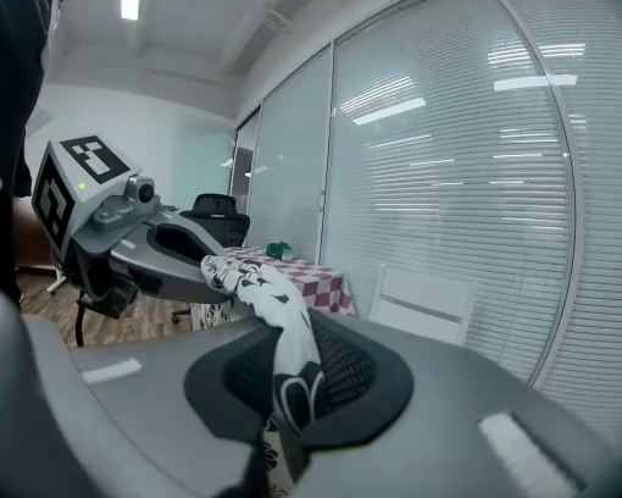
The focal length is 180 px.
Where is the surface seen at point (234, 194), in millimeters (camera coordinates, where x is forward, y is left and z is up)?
(2479, 1119, 774)

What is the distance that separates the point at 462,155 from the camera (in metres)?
0.509

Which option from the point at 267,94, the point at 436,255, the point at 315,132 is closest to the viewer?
the point at 436,255

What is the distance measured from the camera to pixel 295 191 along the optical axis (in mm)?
1223

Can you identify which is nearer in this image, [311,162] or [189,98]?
[311,162]

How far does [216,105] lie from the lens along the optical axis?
218.3 centimetres

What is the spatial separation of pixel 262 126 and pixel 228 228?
1.218m

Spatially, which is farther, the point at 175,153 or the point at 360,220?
the point at 175,153

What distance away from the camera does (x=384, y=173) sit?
756 millimetres

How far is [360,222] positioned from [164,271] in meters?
0.848

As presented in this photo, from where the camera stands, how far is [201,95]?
2009 millimetres

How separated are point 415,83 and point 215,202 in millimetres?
1377

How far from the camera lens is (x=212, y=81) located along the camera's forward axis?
203.7 centimetres

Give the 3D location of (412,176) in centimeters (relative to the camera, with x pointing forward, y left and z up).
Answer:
(66.7, -42.5, 28.9)

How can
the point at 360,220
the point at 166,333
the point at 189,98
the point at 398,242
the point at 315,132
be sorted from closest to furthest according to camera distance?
the point at 398,242
the point at 360,220
the point at 315,132
the point at 166,333
the point at 189,98

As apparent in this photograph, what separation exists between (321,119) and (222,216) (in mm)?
948

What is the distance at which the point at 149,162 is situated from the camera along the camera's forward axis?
1810 mm

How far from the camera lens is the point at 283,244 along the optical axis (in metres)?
1.094

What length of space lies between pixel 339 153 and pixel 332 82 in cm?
55.9

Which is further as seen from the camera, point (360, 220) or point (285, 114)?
point (285, 114)

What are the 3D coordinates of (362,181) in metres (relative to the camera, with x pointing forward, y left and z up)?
(0.843, -0.257, 0.327)

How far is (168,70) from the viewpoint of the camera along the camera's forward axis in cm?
157.3

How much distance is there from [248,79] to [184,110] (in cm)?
115.3
